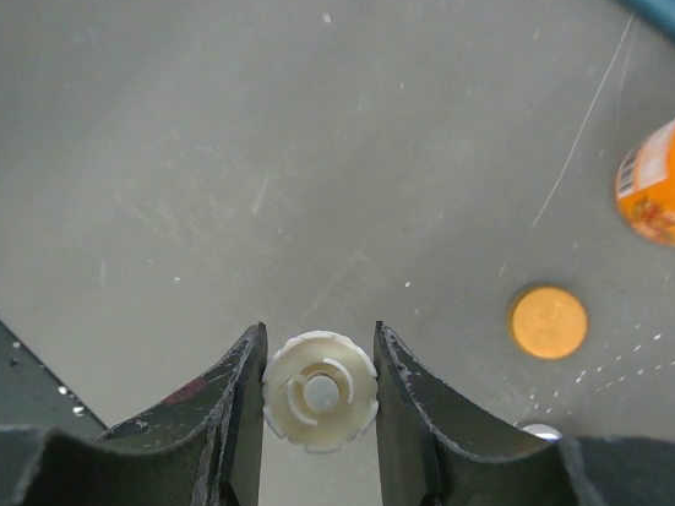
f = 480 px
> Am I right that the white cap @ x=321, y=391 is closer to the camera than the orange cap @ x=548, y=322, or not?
yes
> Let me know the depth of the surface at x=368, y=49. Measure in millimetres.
293 mm.
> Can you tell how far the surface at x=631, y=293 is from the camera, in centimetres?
Depth: 26.2 cm.
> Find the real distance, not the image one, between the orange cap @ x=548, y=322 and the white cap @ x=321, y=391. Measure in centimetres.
Around 17.8 cm, point to point.
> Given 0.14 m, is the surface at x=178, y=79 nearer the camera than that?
no
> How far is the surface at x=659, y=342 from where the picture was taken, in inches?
About 10.2 in.
